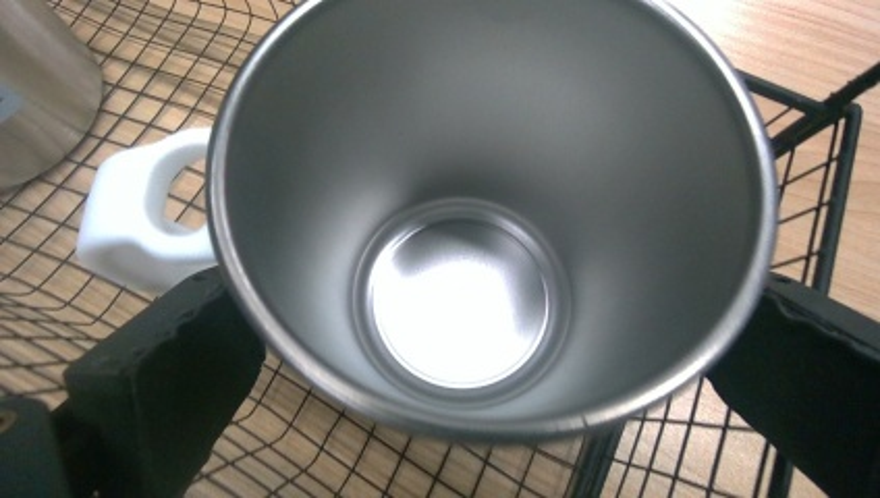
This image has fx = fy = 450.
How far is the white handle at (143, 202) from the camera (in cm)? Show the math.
Physical span ≈ 2.6 cm
Opposite edges: (141, 148), (147, 289)
Span in pixels = sqrt((147 - 141)^2 + (289 - 148)^2) = 141 px
Distance = focal length * physical span / span in pixels = 450 * 2.6 / 141 = 8.3 cm
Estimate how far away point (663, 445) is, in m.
0.15
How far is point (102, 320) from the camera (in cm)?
16.2
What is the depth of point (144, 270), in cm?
8.4
